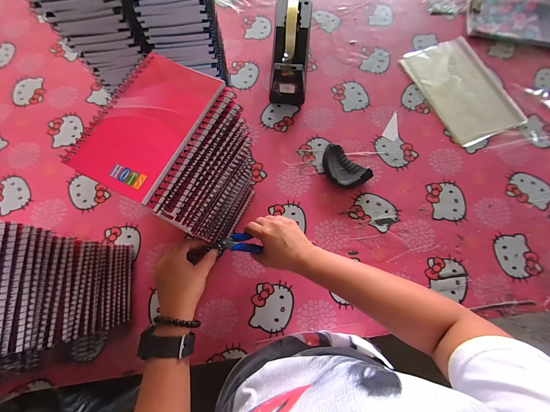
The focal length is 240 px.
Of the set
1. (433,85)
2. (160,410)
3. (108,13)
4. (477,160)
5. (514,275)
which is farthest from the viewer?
(433,85)

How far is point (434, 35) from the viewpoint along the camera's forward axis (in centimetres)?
60.0

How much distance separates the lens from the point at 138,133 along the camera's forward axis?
211mm

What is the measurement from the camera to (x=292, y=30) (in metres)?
0.47

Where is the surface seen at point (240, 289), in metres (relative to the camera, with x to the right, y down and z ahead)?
(-0.063, 0.151, 0.443)

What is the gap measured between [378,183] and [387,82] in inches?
10.06

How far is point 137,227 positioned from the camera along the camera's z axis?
47.6 cm

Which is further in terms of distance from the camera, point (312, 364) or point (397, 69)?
point (397, 69)

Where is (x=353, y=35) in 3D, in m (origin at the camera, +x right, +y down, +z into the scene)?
(0.197, -0.429, 0.615)

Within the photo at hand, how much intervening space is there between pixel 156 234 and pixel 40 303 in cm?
20.3

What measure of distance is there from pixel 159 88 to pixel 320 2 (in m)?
0.63

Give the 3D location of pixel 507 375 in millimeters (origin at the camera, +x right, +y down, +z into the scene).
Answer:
(201, 146, 212)

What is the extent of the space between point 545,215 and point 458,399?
1.666 ft

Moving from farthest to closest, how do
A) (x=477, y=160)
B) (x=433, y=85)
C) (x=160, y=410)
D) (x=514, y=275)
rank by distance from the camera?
(x=433, y=85) > (x=477, y=160) > (x=514, y=275) > (x=160, y=410)

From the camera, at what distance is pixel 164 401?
27.4 cm

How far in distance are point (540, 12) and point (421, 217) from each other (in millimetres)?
677

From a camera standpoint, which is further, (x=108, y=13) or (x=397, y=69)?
(x=397, y=69)

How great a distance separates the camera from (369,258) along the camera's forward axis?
1.490 ft

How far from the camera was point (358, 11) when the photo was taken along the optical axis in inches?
25.03

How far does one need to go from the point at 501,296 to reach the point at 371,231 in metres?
0.25

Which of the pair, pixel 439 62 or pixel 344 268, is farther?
pixel 439 62

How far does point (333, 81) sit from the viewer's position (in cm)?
57.1

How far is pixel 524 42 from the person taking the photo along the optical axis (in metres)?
0.59
